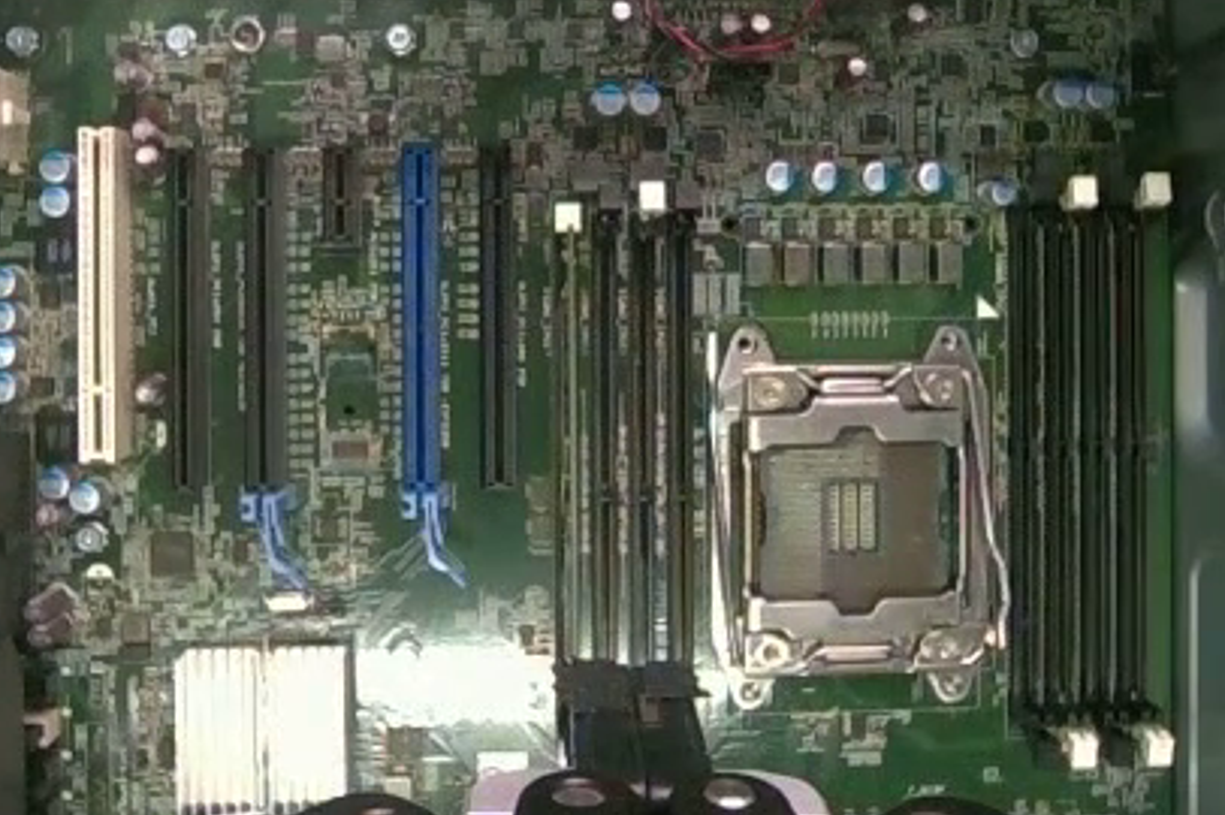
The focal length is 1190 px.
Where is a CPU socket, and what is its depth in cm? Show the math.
Pixel: (858, 562)
Edges: (859, 366), (859, 671)
Span in pixels = 671 − 366 = 305 px
Physical span ≈ 8.3 cm
Depth = focal length × physical span / span in pixels = 1190 × 8.3 / 305 = 32.4 cm
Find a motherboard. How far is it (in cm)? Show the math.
Pixel: (469, 342)
Edges: (11, 418), (1166, 386)
Span in pixels = √((1166 − 11)² + (418 − 386)²) = 1155 px
Physical span ≈ 31.6 cm
Depth = focal length × physical span / span in pixels = 1190 × 31.6 / 1155 = 32.6 cm
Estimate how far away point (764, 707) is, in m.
0.325
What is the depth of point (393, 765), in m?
0.321
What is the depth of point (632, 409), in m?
0.323
